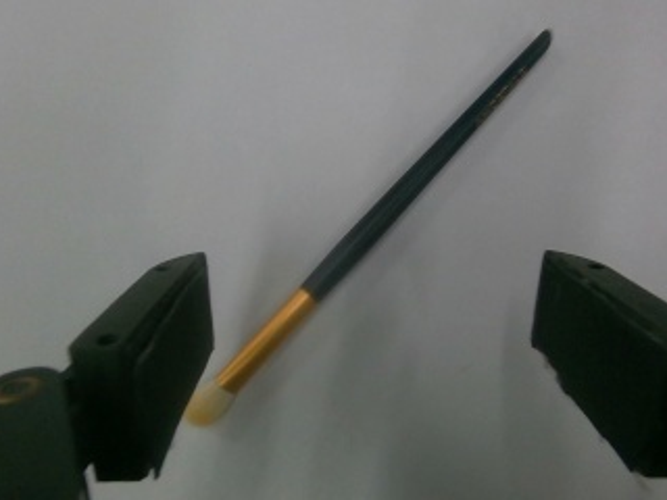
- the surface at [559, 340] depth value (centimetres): 9.0
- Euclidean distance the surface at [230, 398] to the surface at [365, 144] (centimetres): 8.7
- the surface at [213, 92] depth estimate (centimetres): 14.1
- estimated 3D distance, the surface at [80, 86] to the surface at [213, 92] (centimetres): 4.3
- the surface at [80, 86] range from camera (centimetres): 14.1
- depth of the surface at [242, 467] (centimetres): 13.2
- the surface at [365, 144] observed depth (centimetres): 14.0
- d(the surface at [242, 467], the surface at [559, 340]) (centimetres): 9.5
